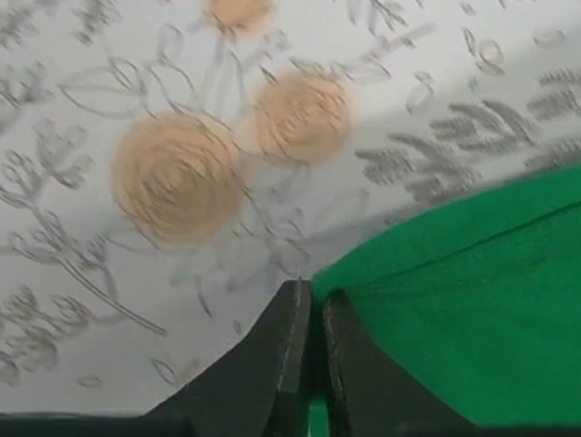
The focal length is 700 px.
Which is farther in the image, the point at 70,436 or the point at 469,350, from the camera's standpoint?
the point at 469,350

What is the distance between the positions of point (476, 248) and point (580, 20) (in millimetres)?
71

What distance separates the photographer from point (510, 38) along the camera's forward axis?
0.193 meters

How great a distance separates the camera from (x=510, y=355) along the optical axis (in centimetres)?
18.6

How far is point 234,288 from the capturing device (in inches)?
8.22

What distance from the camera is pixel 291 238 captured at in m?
0.205

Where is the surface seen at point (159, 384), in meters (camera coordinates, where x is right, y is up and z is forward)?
(-0.040, -0.050, 0.214)

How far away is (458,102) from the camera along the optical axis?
0.196 m

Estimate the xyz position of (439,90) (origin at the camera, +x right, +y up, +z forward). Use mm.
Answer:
(42, 36, 197)

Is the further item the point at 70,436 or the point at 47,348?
the point at 47,348

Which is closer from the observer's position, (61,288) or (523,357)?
(523,357)

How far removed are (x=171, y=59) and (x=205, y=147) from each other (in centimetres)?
2.7

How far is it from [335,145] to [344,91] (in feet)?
0.051

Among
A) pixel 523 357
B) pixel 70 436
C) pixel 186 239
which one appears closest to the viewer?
pixel 70 436

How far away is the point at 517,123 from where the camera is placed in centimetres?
19.4

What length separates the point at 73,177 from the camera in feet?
0.698

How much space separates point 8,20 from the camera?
0.212m

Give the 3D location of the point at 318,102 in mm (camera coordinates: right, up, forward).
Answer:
(8, 33, 201)

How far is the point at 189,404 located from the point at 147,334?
13.4cm

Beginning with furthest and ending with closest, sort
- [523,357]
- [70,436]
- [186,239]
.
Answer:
1. [186,239]
2. [523,357]
3. [70,436]

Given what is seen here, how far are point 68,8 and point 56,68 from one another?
0.018 meters

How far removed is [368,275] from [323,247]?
0.076 ft

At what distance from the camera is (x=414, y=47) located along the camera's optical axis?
197 mm
